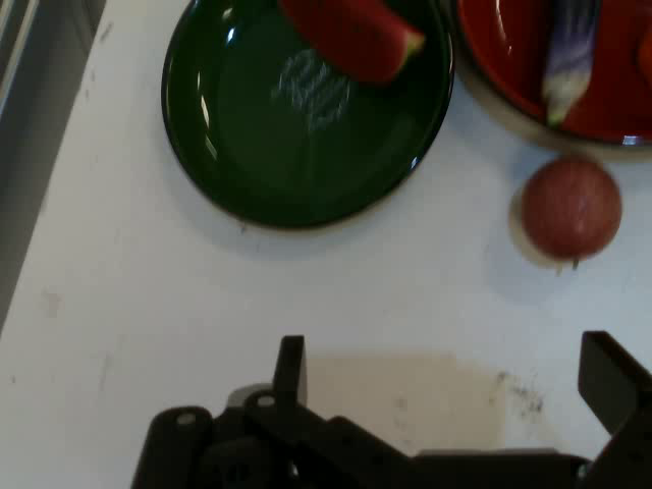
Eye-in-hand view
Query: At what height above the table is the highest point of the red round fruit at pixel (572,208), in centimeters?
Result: Around 5.5 centimeters.
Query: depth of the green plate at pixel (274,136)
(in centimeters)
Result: Around 48.9 centimeters.
